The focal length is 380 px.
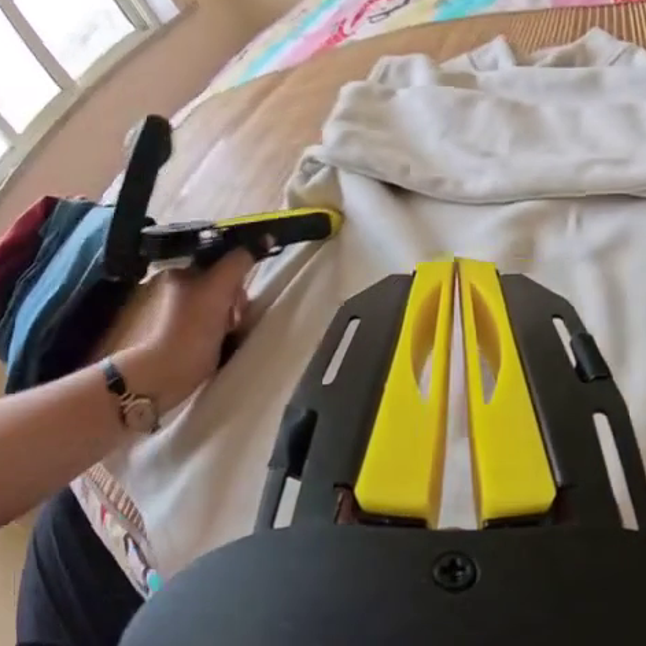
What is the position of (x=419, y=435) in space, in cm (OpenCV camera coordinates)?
(1.7, 2.2, 7.1)

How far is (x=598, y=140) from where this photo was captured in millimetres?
190

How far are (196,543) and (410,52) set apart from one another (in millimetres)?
631

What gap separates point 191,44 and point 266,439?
1.733 meters

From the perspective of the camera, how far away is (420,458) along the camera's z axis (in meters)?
0.067

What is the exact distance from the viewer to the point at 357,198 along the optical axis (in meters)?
0.294

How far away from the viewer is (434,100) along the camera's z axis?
276mm

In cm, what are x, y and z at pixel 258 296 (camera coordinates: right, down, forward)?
(-5.5, -2.1, 33.3)

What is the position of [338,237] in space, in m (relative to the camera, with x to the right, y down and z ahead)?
(0.011, -0.068, 0.309)

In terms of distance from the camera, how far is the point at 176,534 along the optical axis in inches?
10.82

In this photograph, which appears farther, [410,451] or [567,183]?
[567,183]

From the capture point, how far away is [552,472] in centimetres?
5.8

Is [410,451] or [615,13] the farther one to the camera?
[615,13]

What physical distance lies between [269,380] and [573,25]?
0.535 metres

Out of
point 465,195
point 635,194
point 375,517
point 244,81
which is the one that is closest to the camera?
point 375,517

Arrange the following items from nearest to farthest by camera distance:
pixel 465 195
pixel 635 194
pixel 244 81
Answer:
pixel 635 194 < pixel 465 195 < pixel 244 81

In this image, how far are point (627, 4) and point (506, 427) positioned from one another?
1.990 feet

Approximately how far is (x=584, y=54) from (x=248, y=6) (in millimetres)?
1735

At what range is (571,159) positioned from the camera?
0.195 meters

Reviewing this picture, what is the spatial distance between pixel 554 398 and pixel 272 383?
235 millimetres

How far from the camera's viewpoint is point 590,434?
0.059 metres

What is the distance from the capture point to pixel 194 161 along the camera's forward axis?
0.694 metres

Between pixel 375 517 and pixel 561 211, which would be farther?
pixel 561 211
